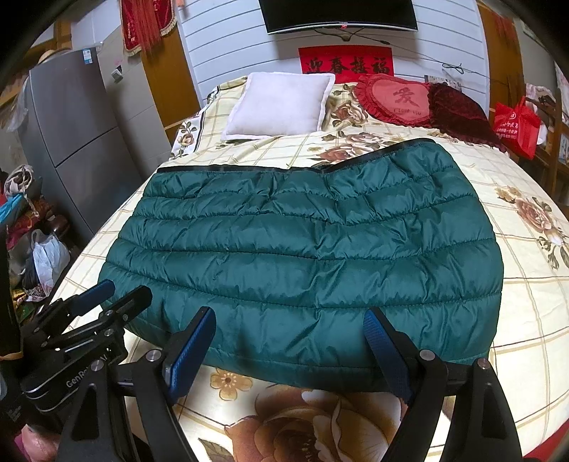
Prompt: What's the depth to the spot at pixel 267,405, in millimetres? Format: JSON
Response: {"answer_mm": 175}

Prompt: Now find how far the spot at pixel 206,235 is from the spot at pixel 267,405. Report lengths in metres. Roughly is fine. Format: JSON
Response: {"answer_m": 0.18}

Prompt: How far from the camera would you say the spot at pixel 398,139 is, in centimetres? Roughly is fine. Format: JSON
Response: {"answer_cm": 59}

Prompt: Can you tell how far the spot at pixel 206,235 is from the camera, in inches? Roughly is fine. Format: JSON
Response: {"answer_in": 8}

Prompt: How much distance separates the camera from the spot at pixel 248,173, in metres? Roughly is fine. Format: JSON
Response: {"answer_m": 0.27}

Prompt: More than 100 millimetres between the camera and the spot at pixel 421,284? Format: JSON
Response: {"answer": true}

